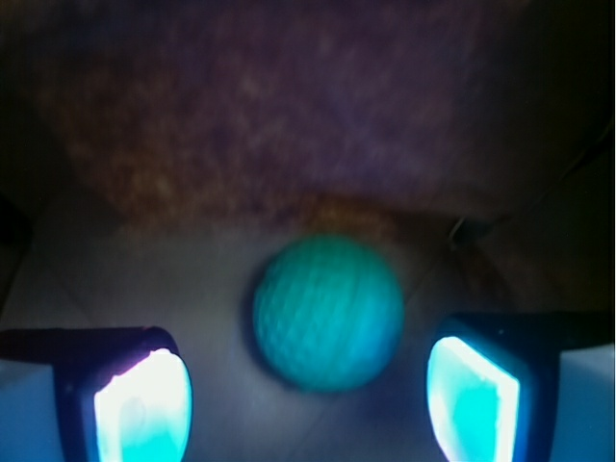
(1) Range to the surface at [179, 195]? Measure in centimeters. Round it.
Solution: 10 cm.
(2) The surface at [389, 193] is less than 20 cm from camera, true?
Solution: Yes.
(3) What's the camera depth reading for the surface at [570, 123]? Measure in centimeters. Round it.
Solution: 6 cm.
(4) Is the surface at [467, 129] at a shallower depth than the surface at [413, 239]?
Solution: Yes.
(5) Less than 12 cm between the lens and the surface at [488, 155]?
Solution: Yes.
